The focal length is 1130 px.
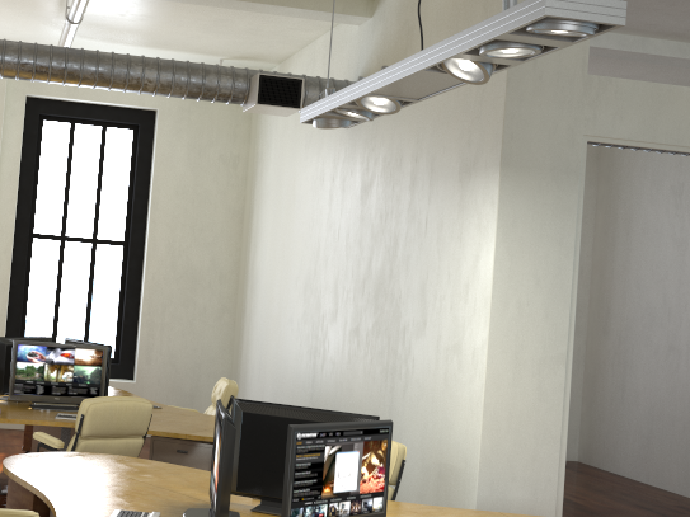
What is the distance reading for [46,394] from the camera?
30.1 ft

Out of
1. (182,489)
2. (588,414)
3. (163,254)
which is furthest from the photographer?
(588,414)

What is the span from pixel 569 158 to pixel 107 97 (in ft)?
24.2

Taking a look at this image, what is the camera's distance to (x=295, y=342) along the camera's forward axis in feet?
36.7

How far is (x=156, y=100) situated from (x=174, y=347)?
2992mm

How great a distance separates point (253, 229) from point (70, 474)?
7.13m

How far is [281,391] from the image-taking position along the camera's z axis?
453 inches

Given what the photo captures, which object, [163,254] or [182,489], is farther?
[163,254]

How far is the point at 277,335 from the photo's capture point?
11.8 meters

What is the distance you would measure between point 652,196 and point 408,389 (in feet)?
22.3

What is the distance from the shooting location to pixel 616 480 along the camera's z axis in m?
13.7

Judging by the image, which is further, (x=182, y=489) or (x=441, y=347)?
(x=441, y=347)

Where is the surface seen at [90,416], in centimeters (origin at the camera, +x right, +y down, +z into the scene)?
(-179, 112, 781)

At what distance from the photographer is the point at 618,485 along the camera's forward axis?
13.3 meters

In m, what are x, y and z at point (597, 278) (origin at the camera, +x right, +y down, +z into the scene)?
(3.20, 0.26, 15.08)

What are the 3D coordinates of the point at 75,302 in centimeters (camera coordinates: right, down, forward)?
(-508, 85, 2084)

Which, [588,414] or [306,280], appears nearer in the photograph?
[306,280]

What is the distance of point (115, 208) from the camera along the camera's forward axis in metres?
21.3

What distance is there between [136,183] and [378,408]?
582cm

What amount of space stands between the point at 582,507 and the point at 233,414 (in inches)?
255

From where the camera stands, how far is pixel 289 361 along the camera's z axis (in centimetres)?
1134

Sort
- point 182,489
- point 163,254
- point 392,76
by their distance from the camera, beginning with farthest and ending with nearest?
1. point 163,254
2. point 182,489
3. point 392,76

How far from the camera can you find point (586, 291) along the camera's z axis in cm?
1522
